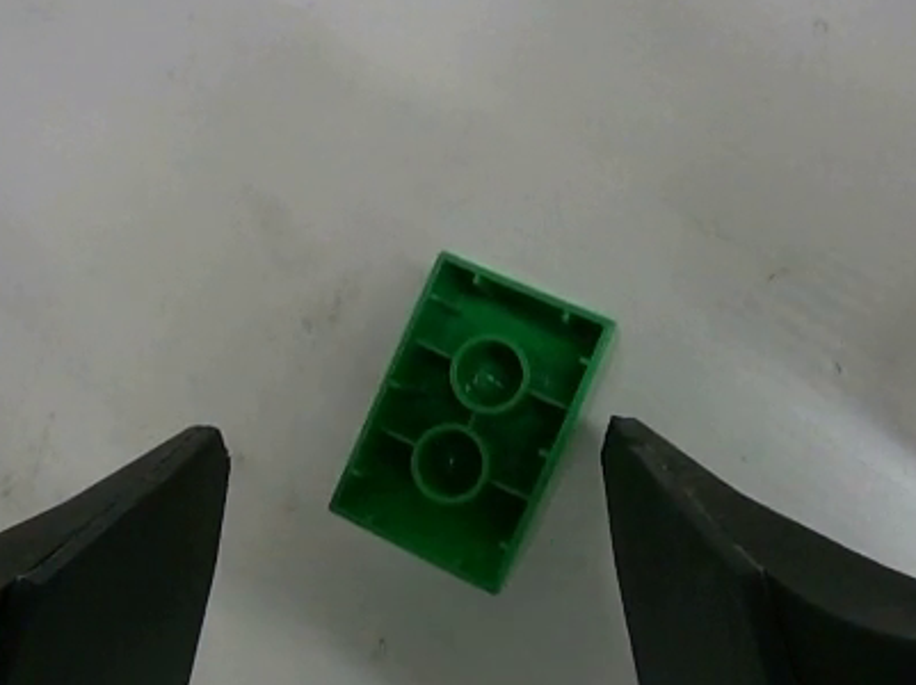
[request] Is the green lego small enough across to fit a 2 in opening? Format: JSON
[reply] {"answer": true}
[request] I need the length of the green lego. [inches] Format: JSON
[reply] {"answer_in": 1.8}
